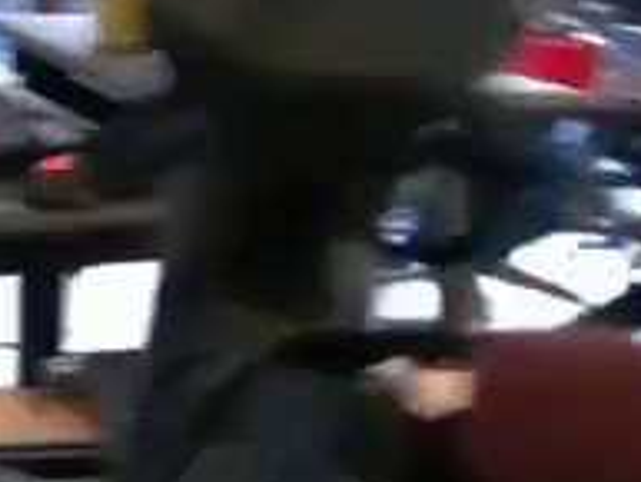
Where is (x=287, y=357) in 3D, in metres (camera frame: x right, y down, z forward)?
(-0.007, 0.022, 0.201)

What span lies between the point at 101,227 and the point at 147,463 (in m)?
0.665

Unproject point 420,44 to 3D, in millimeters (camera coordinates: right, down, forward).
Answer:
(16, -33, 191)

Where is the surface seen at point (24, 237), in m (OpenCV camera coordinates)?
(-0.235, -0.003, 0.833)

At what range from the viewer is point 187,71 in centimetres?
19.4

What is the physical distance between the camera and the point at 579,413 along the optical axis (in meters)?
0.174

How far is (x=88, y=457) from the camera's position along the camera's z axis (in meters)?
0.581

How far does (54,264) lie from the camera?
0.850 meters

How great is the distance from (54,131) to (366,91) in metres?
0.855

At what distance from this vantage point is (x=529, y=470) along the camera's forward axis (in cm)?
17.1

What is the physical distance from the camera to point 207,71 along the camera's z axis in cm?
19.0

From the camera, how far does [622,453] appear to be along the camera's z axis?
0.568ft

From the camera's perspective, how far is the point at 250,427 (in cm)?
19.8

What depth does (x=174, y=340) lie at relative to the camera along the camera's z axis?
214mm
